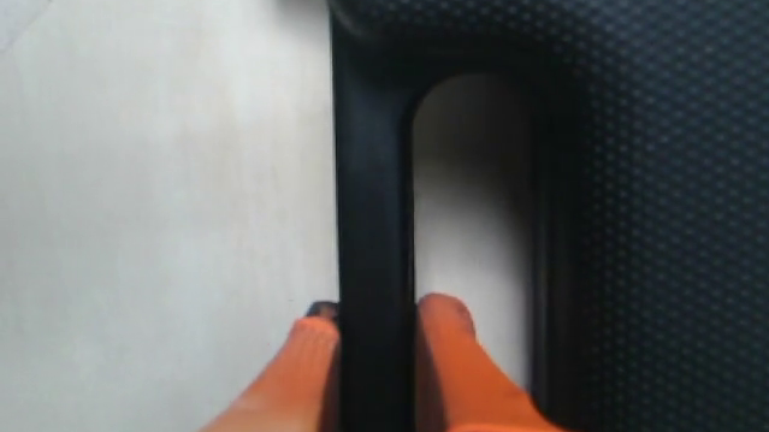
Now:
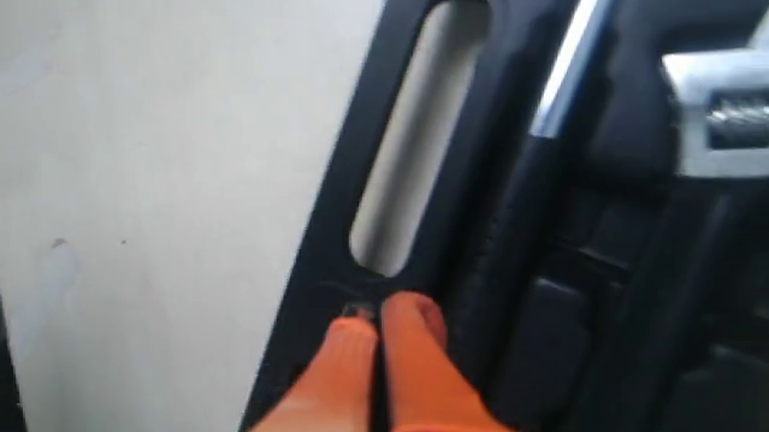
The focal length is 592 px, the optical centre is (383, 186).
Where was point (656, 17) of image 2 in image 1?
out of view
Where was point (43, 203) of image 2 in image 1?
out of view
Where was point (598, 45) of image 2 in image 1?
out of view
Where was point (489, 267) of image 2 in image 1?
moved
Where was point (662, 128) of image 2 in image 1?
out of view
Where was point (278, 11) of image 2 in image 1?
out of view
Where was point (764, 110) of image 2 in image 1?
out of view
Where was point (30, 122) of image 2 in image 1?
out of view
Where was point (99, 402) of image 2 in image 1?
[75, 218]
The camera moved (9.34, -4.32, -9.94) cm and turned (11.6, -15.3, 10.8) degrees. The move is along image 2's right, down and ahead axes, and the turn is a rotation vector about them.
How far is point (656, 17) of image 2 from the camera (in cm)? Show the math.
In image 1: out of view, so can't triangulate
Depth ≈ 15.5 cm
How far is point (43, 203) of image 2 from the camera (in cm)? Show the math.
In image 1: out of view, so can't triangulate
Depth ≈ 28.1 cm
